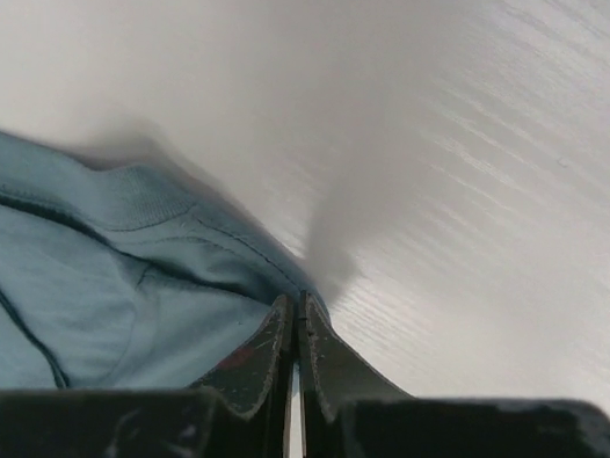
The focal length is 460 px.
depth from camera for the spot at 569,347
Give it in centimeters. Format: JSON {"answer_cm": 15.5}
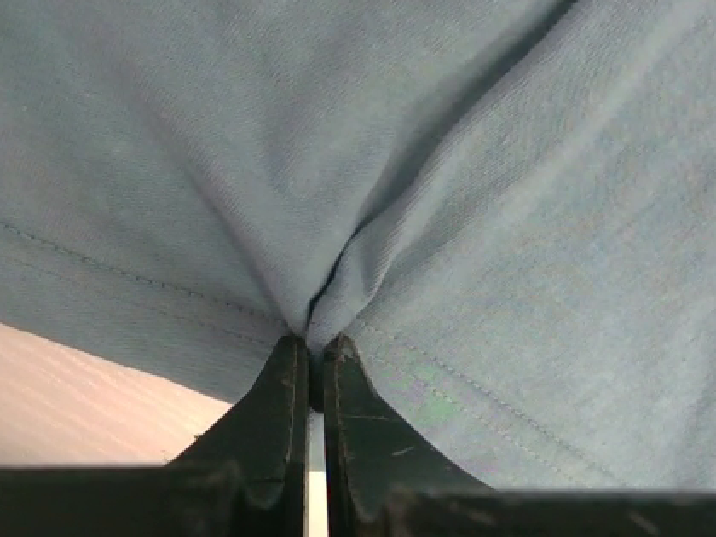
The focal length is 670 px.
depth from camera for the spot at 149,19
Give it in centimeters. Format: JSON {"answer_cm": 11.3}
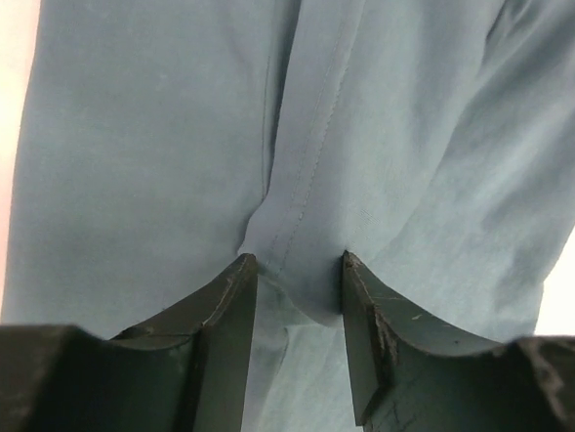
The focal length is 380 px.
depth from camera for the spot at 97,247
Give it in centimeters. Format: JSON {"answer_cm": 15.5}
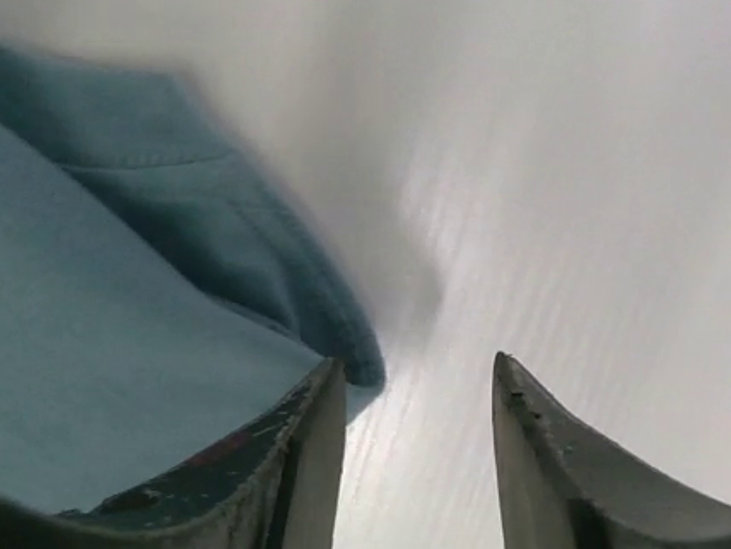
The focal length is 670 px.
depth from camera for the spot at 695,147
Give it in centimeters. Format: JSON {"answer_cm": 18.2}
